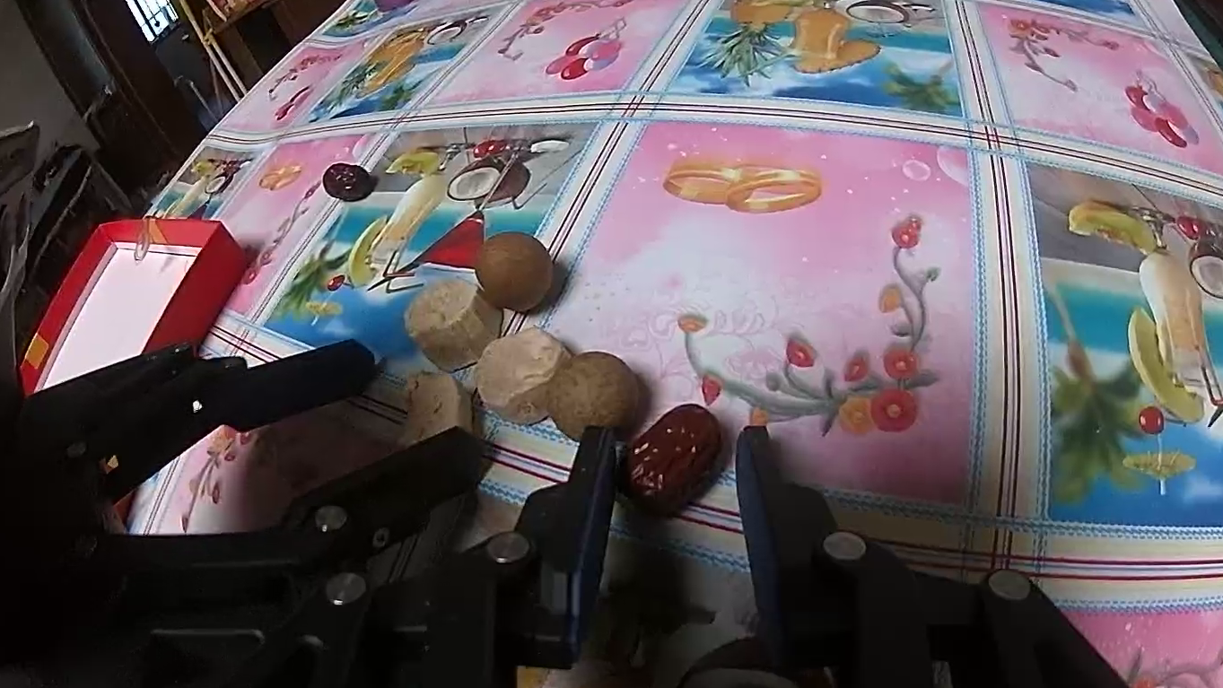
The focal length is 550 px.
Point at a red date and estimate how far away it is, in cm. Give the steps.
Pixel: (676, 469)
Edges: (630, 500), (720, 423)
Apparent size = sqrt((720 - 630)^2 + (500 - 423)^2) = 118 px
Real size ≈ 2.7 cm
Distance = focal length * real size / apparent size = 550 * 2.7 / 118 = 12.6 cm
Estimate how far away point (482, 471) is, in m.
0.14
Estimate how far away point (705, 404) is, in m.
0.14
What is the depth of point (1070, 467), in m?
0.10
